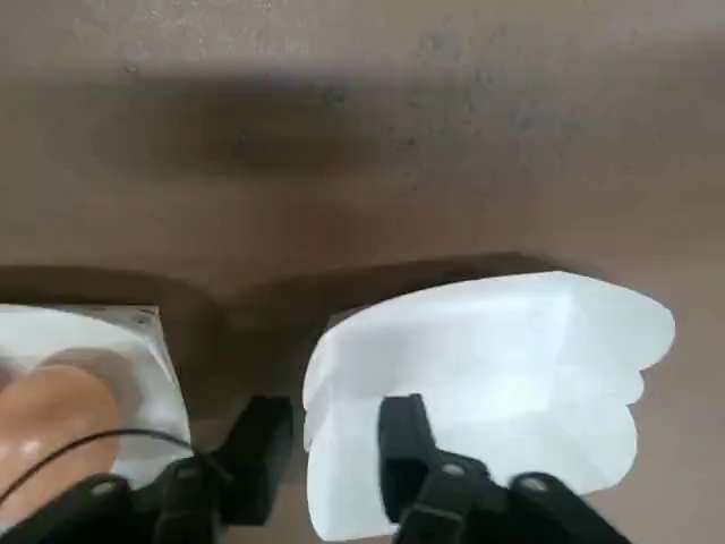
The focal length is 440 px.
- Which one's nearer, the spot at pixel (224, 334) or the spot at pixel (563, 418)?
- The spot at pixel (224, 334).
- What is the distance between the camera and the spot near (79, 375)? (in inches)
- The depth is 6.0 in.
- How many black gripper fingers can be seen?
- Two
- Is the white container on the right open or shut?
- The white container on the right is open.
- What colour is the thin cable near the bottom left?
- Black
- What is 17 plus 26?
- 43
